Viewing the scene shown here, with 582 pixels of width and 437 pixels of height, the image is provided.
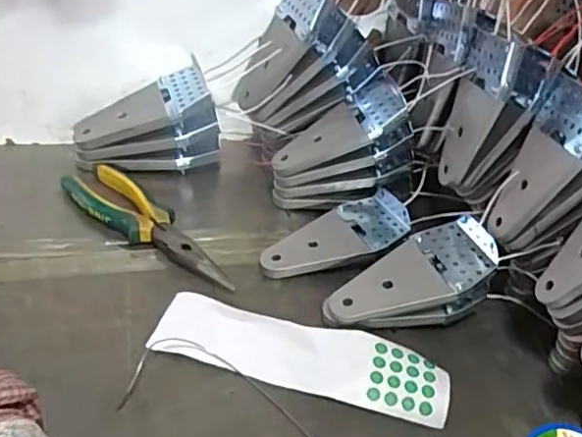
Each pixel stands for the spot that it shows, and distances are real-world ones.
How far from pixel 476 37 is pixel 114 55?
338mm

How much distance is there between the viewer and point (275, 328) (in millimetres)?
446

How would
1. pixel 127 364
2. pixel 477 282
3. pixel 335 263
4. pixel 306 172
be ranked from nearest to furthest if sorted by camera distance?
pixel 127 364 < pixel 477 282 < pixel 335 263 < pixel 306 172

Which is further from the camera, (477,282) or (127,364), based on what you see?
(477,282)

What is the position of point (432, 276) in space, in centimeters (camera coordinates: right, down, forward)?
(11.6, 4.8, 45.9)

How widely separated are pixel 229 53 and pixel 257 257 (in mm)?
218

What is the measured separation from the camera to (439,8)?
20.84 inches

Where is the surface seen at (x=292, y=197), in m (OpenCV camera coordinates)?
(0.003, -0.020, 0.568)

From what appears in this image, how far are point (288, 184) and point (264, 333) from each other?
0.173 meters

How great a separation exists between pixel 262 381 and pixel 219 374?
31 millimetres

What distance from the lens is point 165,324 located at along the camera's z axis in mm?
437

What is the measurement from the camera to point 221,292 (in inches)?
18.43

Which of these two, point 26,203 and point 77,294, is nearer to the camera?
point 77,294

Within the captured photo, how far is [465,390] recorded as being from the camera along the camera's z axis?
42.2 centimetres

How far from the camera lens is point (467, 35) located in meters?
0.485

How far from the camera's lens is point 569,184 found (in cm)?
42.0

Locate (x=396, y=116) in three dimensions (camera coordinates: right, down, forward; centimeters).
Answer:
(9.9, -9.4, 52.4)

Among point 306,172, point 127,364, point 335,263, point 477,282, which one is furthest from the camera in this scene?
point 306,172

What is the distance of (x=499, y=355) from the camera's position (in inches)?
17.69

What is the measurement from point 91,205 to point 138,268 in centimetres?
7.7

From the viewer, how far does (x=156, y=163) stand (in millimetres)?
576

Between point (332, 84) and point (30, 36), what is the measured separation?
10.93 inches
